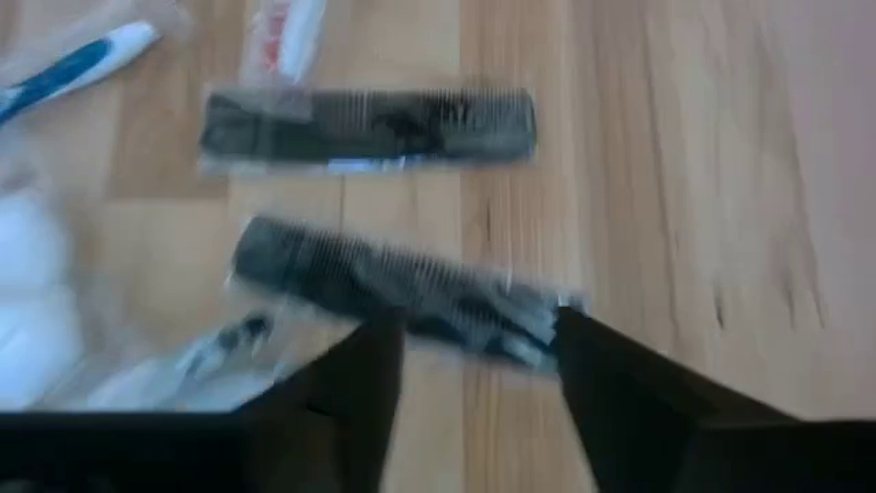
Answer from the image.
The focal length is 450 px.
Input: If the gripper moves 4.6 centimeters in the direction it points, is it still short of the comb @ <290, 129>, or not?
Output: yes
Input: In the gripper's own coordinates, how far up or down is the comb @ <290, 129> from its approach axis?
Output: up 3.9 centimeters
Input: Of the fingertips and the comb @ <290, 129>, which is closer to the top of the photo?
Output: the comb @ <290, 129>
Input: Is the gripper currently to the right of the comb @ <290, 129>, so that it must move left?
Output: yes
